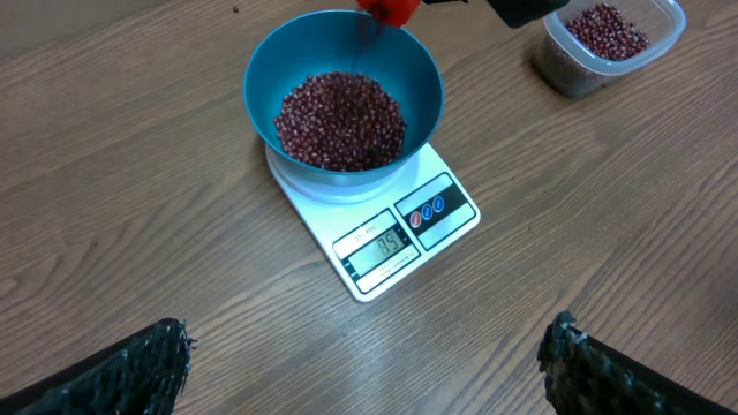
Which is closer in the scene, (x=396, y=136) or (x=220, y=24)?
(x=396, y=136)

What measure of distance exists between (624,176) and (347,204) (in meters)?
0.324

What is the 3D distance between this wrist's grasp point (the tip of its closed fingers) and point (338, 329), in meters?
0.255

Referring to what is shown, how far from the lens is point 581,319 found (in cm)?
36.3

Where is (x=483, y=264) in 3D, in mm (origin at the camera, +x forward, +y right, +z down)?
(373, 113, 55)

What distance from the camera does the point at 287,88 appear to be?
36.3 cm

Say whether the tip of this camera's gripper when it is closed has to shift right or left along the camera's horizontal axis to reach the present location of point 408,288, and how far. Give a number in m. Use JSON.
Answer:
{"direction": "right", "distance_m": 0.038}

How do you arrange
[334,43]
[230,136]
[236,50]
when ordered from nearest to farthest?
[334,43]
[230,136]
[236,50]

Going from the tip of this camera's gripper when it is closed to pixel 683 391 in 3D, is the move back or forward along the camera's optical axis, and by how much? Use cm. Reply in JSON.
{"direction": "back", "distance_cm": 3.3}

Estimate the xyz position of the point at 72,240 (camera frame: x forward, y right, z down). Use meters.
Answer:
(0.343, -0.276, 0.029)

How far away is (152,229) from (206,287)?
0.079 metres

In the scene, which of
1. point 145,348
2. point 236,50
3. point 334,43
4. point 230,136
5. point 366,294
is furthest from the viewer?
point 236,50

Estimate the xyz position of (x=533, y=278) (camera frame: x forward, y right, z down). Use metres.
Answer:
(0.373, 0.163, 0.069)

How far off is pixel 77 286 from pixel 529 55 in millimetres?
558

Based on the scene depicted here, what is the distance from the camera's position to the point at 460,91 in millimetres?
448

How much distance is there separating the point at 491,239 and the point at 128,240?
353mm

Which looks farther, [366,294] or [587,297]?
[587,297]

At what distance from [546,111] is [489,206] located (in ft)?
0.506

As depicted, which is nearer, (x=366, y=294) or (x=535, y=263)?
(x=366, y=294)

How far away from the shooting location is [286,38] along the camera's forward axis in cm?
33.4

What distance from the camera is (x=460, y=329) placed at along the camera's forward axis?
1.142ft

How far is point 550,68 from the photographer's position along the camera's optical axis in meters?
0.443

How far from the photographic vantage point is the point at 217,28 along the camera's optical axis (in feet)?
1.473

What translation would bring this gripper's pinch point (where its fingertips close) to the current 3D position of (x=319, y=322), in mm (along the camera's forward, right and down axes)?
(243, -44, 68)

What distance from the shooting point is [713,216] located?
42.1cm

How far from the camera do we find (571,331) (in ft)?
0.290

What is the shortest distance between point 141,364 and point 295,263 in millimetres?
279
